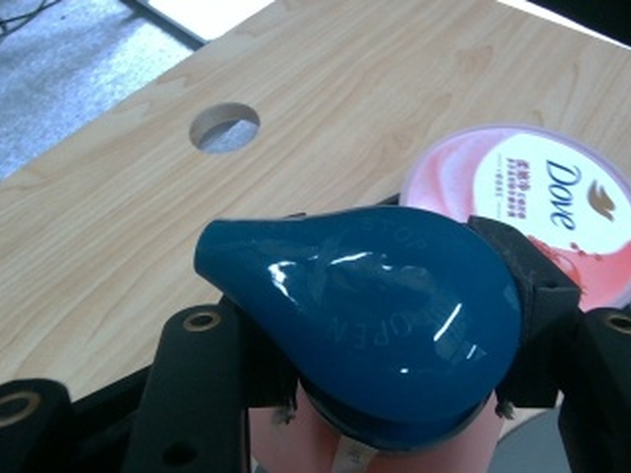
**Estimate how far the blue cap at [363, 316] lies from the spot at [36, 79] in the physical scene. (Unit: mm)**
Between the spot at [36, 79] and the blue cap at [363, 316], the distance is 1659 millimetres.

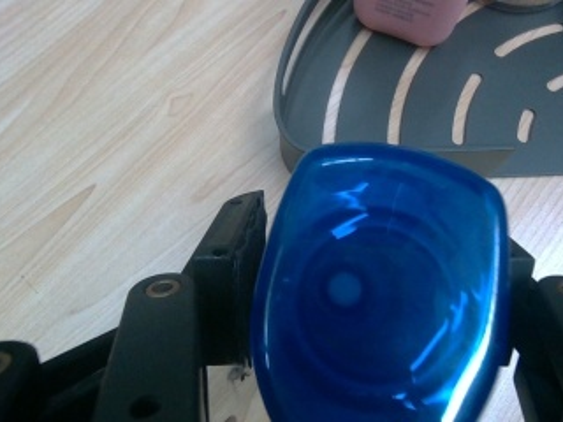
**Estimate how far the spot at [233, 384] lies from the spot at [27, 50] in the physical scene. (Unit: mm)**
Between the spot at [27, 50] and the spot at [233, 384], the distance is 266 millimetres.

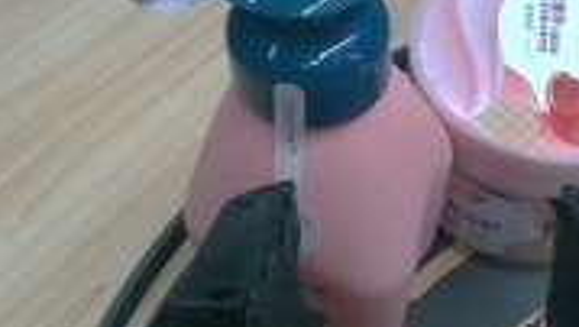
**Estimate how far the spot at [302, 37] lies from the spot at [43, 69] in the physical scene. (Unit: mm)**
Between the spot at [43, 69] and the spot at [302, 37], the distance is 225 millimetres.

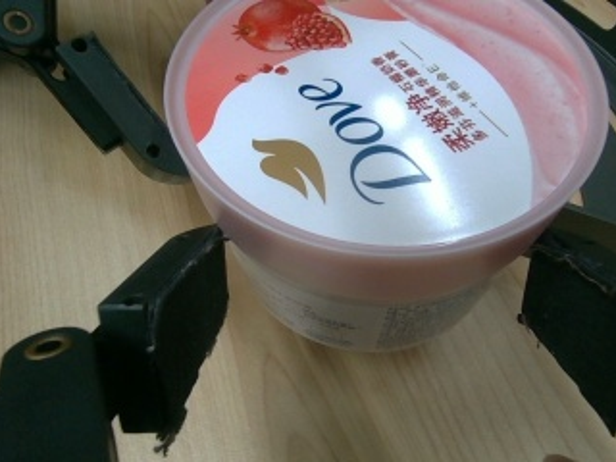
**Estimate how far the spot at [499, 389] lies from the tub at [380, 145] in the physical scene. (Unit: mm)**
Between the tub at [380, 145] and the spot at [499, 389], the distance is 131 millimetres.

